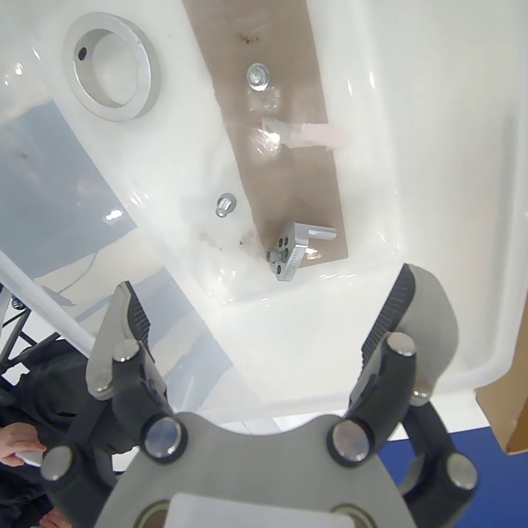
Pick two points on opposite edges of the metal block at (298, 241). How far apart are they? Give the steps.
True size: about 4.6 cm
Endpoints: (271, 269), (315, 225)
Size in pixels = sqrt((315 - 271)^2 + (269 - 225)^2) = 62 px
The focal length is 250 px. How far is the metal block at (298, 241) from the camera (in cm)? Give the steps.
Distance from the camera = focal length * true size / size in pixels = 250 * 4.6 / 62 = 18.5 cm
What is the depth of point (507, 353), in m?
0.12
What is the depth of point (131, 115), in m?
0.14
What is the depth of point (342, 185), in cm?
16.9
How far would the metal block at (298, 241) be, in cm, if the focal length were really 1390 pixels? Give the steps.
Distance from the camera = focal length * true size / size in pixels = 1390 * 4.6 / 62 = 103.1 cm
